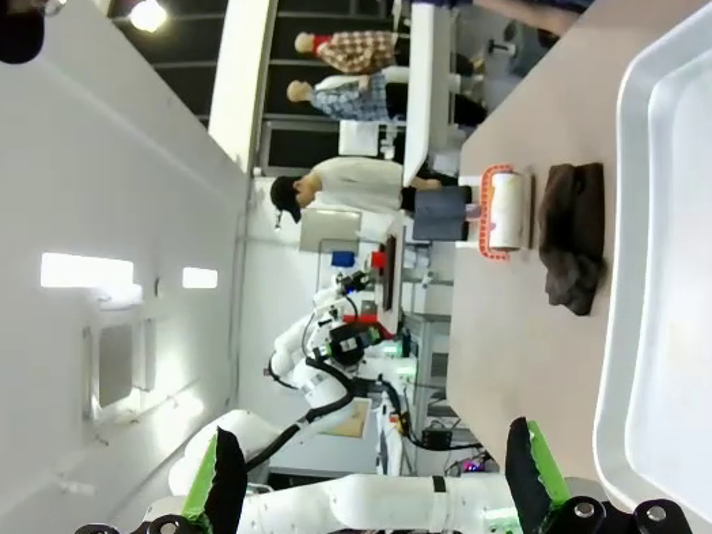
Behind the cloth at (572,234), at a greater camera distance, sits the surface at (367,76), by 3.25 m.
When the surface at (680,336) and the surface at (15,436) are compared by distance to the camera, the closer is the surface at (680,336).
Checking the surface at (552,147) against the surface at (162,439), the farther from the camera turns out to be the surface at (162,439).
